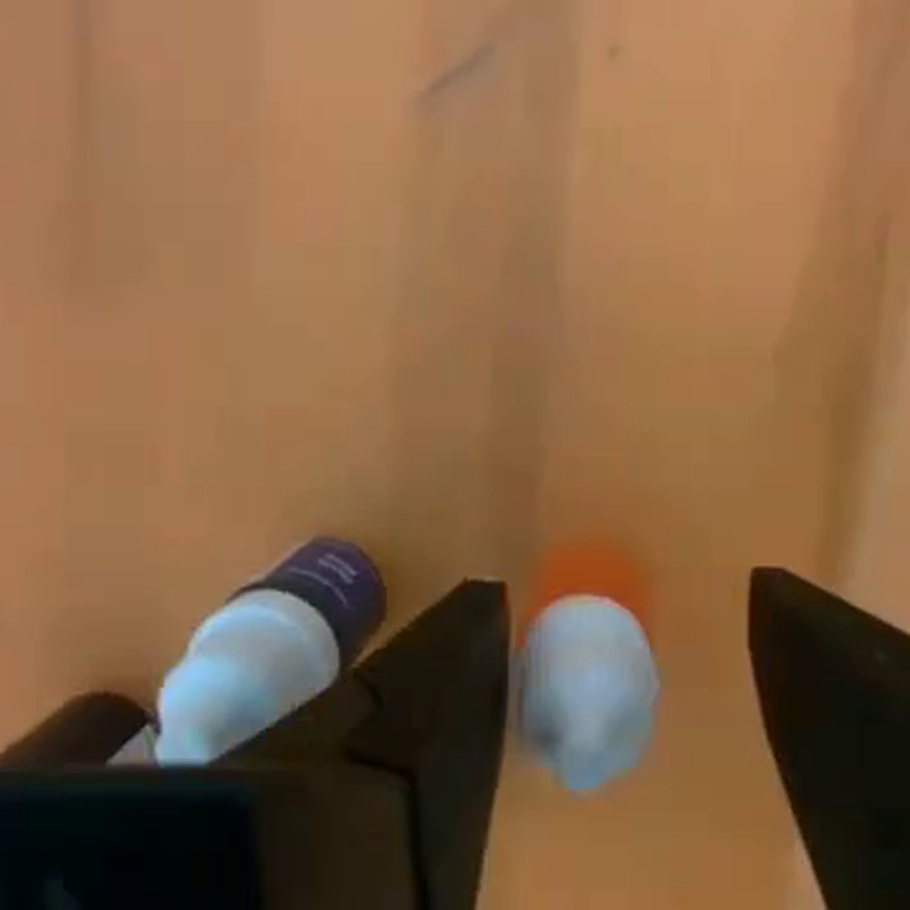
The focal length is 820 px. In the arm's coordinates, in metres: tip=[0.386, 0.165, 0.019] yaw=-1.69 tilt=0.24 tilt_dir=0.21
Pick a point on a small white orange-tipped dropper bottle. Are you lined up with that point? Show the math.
Small white orange-tipped dropper bottle: pixel (587, 671)
Where the gripper would land: (633, 599)
Error right in the picture ≈ -0.006 m
Error up in the picture ≈ -0.004 m
Picture right, in the arm's axes = (cos(yaw), sin(yaw)) = (cos(-1.69), sin(-1.69)) = (-0.119, -0.993)
Picture up, in the arm's axes = (-sin(yaw), cos(yaw)) = (0.993, -0.119)
Move = error right · picture right + error up · picture up = -0.006 · (-0.119, -0.993) + (-0.004) · (0.993, -0.119) = (-0.003, 0.006) m
Goal = tip + move = (0.386, 0.165) + (-0.003, 0.006) = (0.383, 0.171) m
Distance to move = √((-0.003)² + 0.006²) = 0.007 m
Lined up (within 0.02 m)? 0.007 < 0.02, so yes
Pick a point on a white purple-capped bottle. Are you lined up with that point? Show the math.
White purple-capped bottle: pixel (269, 643)
Where the gripper would land: (633, 599)
Error right in the picture ≈ -0.042 m
Error up in the picture ≈ -0.001 m
Picture right, in the arm's axes = (cos(yaw), sin(yaw)) = (cos(-1.69), sin(-1.69)) = (-0.119, -0.993)
Picture up, in the arm's axes = (-sin(yaw), cos(yaw)) = (0.993, -0.119)
Move = error right · picture right + error up · picture up = -0.042 · (-0.119, -0.993) + (-0.001) · (0.993, -0.119) = (0.004, 0.042) m
Goal = tip + move = (0.386, 0.165) + (0.004, 0.042) = (0.390, 0.207) m
Distance to move = √(0.004² + 0.042²) = 0.042 m
Lined up (within 0.02 m)? 0.042 ≥ 0.02, so no
